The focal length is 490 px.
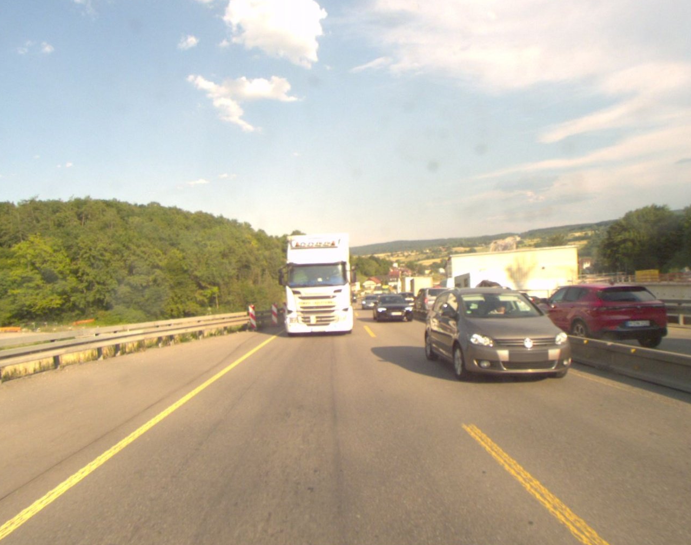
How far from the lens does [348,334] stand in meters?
19.1

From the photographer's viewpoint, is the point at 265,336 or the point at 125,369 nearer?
the point at 125,369

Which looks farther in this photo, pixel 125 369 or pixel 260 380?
pixel 125 369

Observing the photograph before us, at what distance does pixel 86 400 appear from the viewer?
7984mm

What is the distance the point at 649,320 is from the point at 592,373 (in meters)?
2.43

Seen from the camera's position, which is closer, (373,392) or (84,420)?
(84,420)

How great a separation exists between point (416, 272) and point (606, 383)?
54.9 m

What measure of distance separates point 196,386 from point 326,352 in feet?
17.9

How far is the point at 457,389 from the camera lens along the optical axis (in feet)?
26.5

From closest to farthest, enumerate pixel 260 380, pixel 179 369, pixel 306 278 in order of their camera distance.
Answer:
1. pixel 260 380
2. pixel 179 369
3. pixel 306 278

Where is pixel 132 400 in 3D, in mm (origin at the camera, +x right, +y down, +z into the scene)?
(-3552, 2120, 7851)

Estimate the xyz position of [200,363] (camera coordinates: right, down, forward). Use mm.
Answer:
(-3749, 2317, 12194)

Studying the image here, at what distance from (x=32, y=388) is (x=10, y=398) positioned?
41.0 inches

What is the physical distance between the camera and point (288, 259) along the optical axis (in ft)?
58.7

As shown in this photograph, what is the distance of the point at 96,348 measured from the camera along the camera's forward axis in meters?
12.3

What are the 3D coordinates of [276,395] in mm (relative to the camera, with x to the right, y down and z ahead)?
(-1185, 2053, 8060)

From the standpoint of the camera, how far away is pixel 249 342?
17421mm

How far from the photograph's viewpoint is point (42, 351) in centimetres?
1002

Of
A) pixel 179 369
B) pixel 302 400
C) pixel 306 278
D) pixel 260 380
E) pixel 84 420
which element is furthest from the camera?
pixel 306 278

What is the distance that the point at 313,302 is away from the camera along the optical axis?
17619 mm

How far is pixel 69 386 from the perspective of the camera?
933 centimetres

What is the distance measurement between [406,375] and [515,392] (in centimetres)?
235

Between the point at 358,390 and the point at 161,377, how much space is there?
4.52 meters
